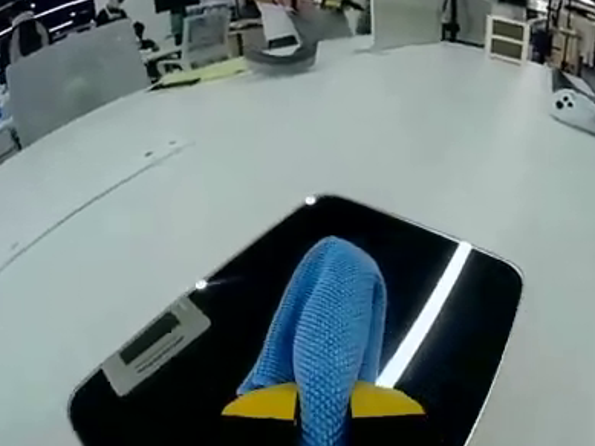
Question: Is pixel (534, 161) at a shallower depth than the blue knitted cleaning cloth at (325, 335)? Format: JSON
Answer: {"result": false}

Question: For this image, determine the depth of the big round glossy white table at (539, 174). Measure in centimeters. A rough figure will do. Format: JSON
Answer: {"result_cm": 26}

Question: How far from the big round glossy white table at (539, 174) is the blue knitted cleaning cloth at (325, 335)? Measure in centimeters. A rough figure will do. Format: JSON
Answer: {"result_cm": 30}

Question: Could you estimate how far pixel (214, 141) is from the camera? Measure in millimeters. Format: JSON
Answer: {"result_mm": 372}

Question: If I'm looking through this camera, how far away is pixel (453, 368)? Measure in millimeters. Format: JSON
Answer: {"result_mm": 124}

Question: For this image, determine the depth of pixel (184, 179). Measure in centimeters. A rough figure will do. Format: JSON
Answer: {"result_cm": 30}

